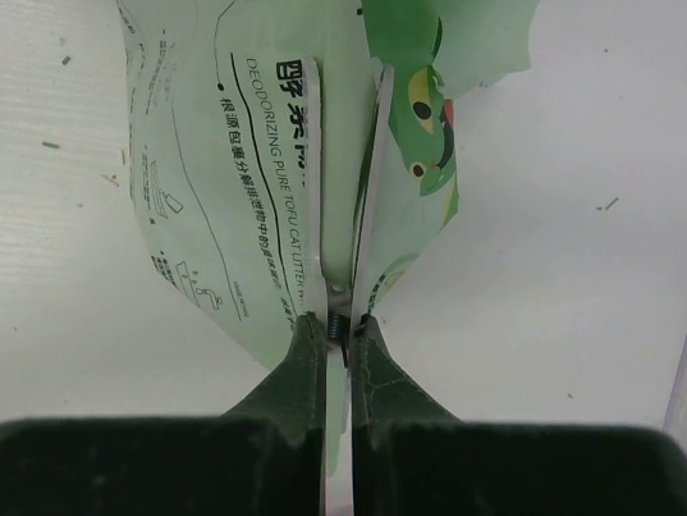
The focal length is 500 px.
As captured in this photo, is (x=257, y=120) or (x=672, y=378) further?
(x=672, y=378)

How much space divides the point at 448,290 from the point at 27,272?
0.900ft

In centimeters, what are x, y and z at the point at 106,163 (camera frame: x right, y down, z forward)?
(-13.2, -5.3, 27.9)

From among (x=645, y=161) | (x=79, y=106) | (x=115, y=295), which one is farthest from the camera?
(x=645, y=161)

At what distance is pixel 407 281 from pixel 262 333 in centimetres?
17.3

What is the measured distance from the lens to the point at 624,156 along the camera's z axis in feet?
1.350

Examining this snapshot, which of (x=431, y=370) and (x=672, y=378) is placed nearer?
(x=431, y=370)

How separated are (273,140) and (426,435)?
131 millimetres

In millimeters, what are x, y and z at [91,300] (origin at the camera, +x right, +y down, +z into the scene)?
(-147, 25, 291)

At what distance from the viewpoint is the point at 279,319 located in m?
0.199

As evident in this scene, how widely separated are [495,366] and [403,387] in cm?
34.4

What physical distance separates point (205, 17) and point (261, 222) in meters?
0.068

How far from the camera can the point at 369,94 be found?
0.404 ft

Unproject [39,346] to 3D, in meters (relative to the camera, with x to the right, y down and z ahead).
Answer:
(-0.175, 0.051, 0.286)

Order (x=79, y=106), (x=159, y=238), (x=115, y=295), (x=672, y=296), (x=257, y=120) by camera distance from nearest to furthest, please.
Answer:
(x=257, y=120) → (x=159, y=238) → (x=79, y=106) → (x=115, y=295) → (x=672, y=296)

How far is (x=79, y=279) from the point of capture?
11.28 inches

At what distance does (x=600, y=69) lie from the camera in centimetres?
38.5

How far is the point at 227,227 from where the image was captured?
0.622ft

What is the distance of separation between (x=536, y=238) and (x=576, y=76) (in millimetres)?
127

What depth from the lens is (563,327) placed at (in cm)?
42.6

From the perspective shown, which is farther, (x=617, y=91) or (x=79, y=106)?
(x=617, y=91)

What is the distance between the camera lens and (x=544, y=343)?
1.385 feet

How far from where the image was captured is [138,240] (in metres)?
0.293
